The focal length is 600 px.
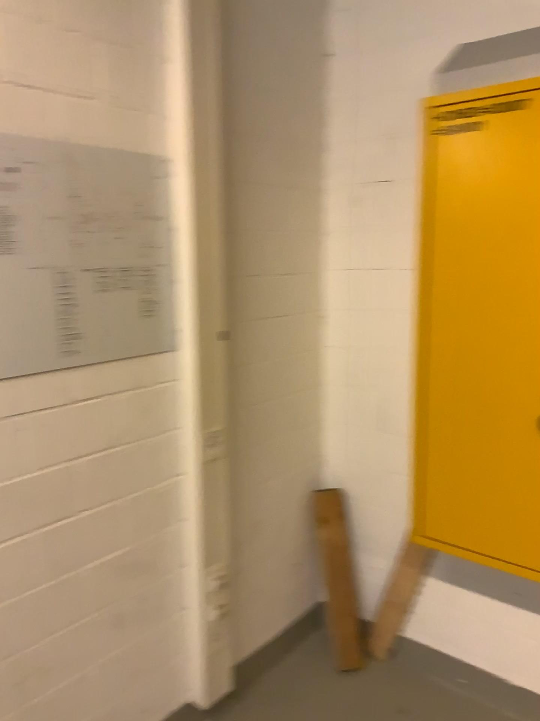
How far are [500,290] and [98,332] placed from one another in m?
1.07

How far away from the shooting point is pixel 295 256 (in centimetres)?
229

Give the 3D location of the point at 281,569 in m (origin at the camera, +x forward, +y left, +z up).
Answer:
(2.43, -0.05, -0.87)

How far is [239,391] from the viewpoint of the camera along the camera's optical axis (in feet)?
6.98

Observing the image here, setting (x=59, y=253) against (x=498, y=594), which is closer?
(x=59, y=253)

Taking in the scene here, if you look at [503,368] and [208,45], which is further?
[208,45]

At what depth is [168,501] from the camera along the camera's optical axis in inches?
72.4

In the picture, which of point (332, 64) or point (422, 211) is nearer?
point (422, 211)

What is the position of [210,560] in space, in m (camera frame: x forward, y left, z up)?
(2.05, 0.20, -0.71)

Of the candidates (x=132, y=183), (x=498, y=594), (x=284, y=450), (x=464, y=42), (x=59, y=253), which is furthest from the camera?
(x=284, y=450)

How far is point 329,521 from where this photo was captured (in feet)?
7.68

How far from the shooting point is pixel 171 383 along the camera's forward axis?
1.80 m

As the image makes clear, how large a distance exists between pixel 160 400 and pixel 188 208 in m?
0.57

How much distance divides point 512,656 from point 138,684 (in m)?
1.22

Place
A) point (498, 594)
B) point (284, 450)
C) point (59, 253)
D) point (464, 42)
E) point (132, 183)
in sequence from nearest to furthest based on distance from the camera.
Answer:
point (59, 253)
point (132, 183)
point (464, 42)
point (498, 594)
point (284, 450)

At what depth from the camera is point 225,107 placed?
1.95 meters

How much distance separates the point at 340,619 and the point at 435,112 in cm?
182

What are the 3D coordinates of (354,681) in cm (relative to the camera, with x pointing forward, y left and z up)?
(221, -32, -121)

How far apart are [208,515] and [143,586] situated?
311 millimetres

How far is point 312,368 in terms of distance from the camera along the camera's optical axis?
7.70 feet

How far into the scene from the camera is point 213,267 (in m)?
1.95

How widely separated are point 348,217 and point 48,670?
1682 millimetres

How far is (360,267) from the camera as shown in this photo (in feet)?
7.06
